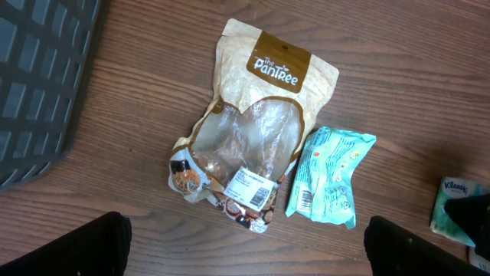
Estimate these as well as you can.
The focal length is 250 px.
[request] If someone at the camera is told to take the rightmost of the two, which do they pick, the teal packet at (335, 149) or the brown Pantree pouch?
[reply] The teal packet.
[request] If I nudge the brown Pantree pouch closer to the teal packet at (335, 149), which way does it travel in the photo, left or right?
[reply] Right.
